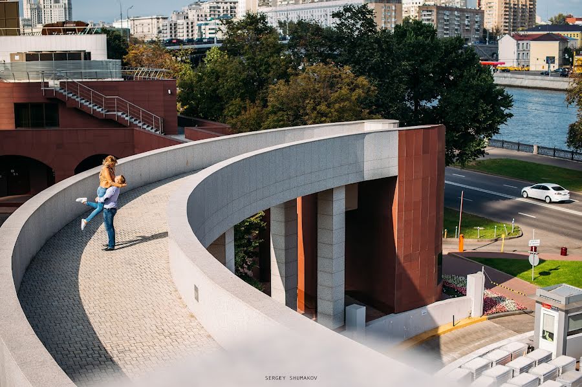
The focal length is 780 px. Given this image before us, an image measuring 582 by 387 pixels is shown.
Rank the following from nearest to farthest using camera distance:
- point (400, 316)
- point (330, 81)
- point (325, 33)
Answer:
point (400, 316) < point (330, 81) < point (325, 33)

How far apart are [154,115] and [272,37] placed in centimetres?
1354

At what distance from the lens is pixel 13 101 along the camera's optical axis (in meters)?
44.3

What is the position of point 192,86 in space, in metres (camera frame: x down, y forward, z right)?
(-7.41, 54.28, -6.85)

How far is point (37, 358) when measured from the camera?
30.9 ft

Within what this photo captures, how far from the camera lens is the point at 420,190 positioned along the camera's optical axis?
31547 mm

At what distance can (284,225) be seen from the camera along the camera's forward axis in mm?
29703

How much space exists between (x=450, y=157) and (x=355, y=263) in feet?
79.7

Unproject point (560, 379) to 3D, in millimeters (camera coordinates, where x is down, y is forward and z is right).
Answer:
(5610, 23547, 8114)

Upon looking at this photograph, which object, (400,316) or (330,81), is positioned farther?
(330,81)

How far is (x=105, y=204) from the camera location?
16.6m

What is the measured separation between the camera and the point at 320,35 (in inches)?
2160

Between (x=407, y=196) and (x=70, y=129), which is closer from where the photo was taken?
(x=407, y=196)

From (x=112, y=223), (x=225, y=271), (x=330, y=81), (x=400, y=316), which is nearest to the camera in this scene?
(x=225, y=271)

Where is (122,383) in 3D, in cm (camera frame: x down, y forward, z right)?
(251, 1031, -222)

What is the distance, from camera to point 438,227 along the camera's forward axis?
3278 centimetres

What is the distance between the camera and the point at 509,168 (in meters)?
71.3

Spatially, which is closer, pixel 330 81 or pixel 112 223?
pixel 112 223

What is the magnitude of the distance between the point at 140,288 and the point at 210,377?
187 inches

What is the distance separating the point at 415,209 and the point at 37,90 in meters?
24.1

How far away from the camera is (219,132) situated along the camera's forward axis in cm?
4256

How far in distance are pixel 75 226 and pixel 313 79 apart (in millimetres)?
28215

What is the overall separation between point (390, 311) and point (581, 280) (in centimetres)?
1377
